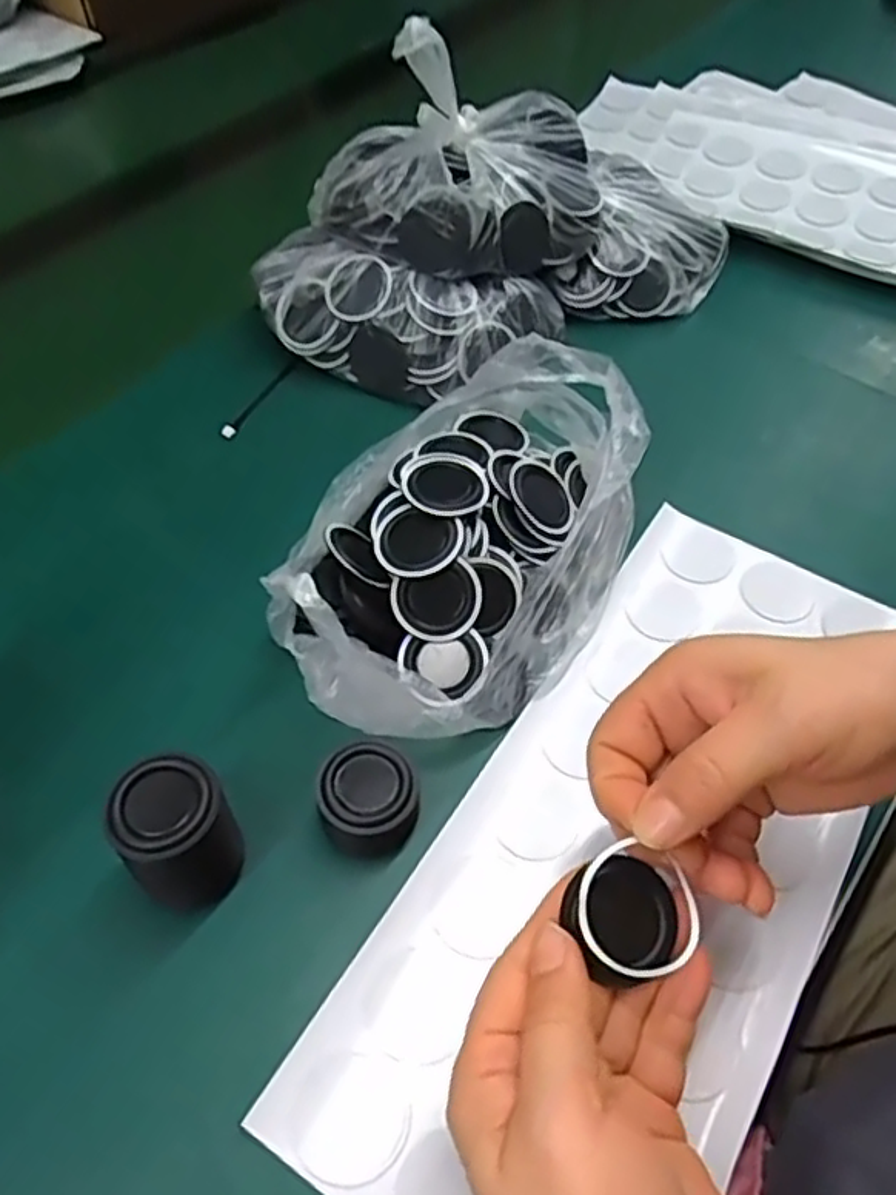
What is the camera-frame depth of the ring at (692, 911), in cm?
25.6
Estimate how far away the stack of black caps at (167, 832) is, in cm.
31.8
